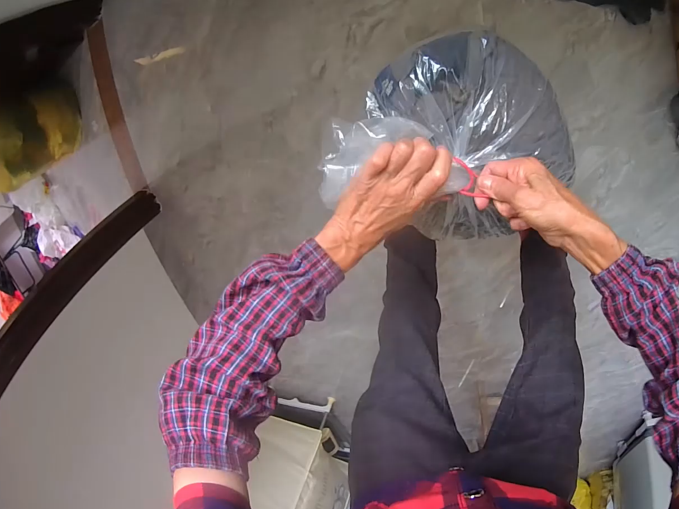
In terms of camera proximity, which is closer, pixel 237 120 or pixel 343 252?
pixel 343 252

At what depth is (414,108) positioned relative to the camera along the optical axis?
300 mm

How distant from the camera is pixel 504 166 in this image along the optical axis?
287mm

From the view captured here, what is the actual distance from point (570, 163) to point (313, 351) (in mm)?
1344

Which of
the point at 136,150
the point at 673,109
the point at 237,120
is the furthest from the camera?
the point at 136,150

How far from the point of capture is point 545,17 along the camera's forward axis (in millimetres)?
506

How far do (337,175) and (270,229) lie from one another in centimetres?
83.1

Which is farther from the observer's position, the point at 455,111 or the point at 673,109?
the point at 673,109

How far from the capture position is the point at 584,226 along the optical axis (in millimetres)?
227

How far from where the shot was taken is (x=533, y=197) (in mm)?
247

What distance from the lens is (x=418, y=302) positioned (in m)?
0.55

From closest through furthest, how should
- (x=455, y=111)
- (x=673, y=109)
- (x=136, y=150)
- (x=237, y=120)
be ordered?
(x=455, y=111) → (x=673, y=109) → (x=237, y=120) → (x=136, y=150)

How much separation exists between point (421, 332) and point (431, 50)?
1.320 feet

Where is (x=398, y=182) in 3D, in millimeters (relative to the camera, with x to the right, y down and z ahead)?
(52, -64, 302)

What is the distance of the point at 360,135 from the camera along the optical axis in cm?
29.9

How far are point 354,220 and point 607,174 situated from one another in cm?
73.7

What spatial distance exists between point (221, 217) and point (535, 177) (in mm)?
1087

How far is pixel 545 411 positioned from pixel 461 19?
75.6cm

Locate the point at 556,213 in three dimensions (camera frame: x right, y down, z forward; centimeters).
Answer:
(17.5, -3.2, 23.9)

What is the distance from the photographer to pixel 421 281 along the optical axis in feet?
1.95

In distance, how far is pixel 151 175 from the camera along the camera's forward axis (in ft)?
3.79

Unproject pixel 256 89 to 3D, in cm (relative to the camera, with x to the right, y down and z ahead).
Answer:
(-24.0, -43.6, 84.3)
